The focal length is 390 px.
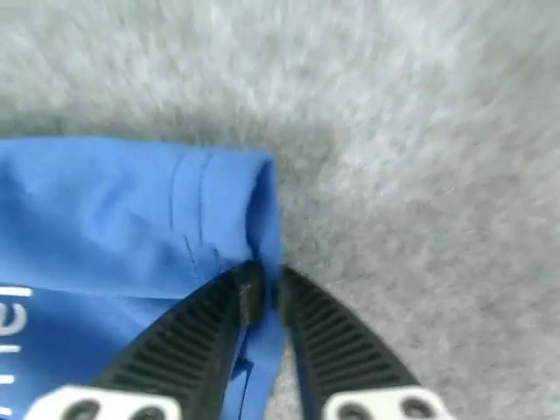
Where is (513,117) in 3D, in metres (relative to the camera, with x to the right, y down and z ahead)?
(0.077, -0.032, 0.136)

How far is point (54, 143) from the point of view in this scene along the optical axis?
116mm

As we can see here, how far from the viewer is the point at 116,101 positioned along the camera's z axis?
0.408 feet

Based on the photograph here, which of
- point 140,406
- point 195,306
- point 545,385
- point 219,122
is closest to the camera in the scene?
point 140,406

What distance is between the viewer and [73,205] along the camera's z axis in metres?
0.119

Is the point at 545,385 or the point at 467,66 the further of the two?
the point at 545,385

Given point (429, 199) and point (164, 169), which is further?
point (429, 199)

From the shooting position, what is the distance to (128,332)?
13.1 centimetres

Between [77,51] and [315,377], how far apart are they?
11.5 cm

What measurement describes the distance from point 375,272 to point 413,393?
7.1 centimetres

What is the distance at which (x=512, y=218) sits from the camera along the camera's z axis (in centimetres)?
14.4

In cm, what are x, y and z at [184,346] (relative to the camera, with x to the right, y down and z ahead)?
(-2.4, 3.1, 9.0)

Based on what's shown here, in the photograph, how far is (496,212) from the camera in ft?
0.470

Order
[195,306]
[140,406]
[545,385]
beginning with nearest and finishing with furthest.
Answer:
[140,406]
[195,306]
[545,385]

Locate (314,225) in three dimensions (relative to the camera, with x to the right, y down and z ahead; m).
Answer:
(0.009, 0.005, 0.139)

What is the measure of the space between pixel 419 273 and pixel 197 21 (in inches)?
4.51

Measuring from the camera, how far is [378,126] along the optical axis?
0.133 meters

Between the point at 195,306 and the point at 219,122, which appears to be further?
the point at 219,122

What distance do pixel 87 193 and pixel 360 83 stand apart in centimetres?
9.2

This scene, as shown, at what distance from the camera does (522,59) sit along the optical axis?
0.132 metres

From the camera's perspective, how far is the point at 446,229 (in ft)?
0.471

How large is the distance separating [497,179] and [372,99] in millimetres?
54

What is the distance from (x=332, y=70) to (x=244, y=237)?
0.199 feet
